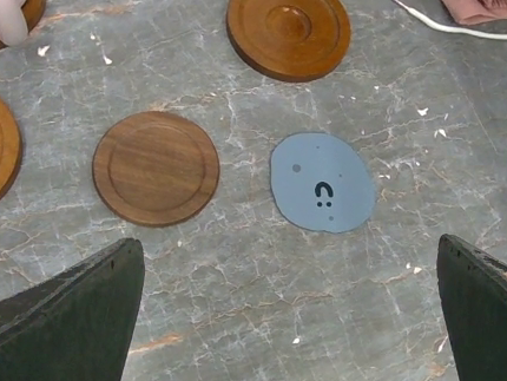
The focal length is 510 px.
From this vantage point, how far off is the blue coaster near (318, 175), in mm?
403mm, roughly.
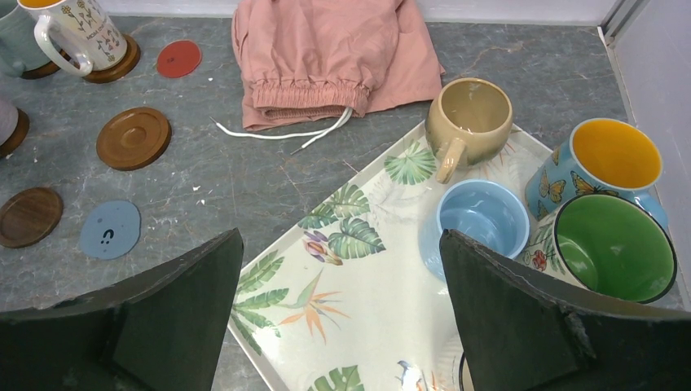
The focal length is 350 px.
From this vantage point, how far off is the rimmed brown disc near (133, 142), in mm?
526mm, roughly.
